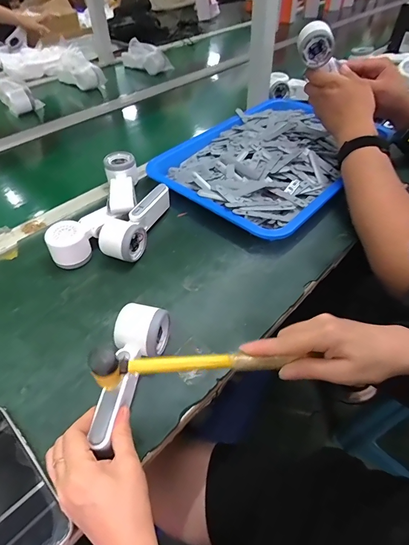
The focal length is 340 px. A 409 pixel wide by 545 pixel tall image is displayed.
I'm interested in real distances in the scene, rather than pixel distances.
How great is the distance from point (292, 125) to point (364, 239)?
13.14 inches

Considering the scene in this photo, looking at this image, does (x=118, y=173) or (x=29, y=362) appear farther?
(x=118, y=173)

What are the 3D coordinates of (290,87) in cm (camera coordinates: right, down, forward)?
(23.8, -51.0, 93.3)

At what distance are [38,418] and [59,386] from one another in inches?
1.54

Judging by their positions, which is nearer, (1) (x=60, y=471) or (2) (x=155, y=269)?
(1) (x=60, y=471)

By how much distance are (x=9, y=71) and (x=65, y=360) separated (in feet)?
3.82

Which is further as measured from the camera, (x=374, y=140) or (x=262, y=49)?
(x=262, y=49)

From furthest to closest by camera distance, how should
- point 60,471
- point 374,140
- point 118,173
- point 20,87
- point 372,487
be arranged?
point 20,87 → point 118,173 → point 374,140 → point 372,487 → point 60,471

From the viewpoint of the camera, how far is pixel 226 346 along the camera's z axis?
0.43 metres

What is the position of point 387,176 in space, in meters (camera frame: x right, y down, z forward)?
(0.292, -0.154, 0.541)

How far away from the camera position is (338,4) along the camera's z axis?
204.2 centimetres

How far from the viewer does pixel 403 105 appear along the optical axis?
653mm

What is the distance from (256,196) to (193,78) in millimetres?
775

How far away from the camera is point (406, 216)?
0.51 m

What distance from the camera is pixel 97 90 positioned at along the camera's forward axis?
1.07 meters

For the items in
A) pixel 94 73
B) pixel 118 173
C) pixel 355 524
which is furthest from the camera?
pixel 94 73

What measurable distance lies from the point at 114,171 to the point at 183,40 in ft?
3.77

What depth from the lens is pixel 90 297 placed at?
1.583 ft

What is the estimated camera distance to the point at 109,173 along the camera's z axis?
639mm

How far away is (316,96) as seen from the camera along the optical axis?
2.123ft

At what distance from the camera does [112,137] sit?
1418 mm

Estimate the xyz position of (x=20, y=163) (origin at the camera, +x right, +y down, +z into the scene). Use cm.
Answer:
(-79.1, -47.0, 145.6)

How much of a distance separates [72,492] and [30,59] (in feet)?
4.30
